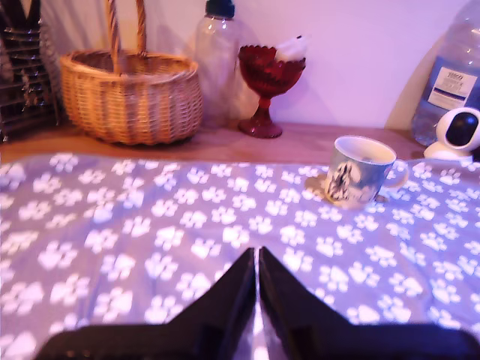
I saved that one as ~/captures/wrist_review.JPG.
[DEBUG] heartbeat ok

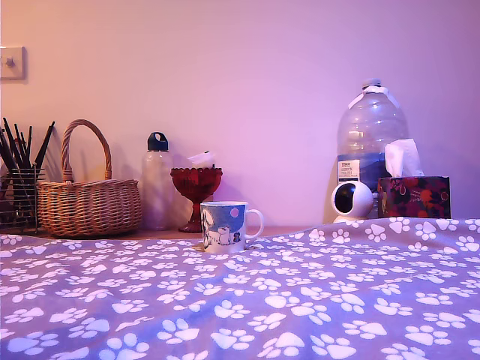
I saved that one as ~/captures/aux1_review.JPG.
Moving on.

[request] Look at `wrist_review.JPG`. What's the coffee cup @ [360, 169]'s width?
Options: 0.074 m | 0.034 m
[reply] 0.074 m
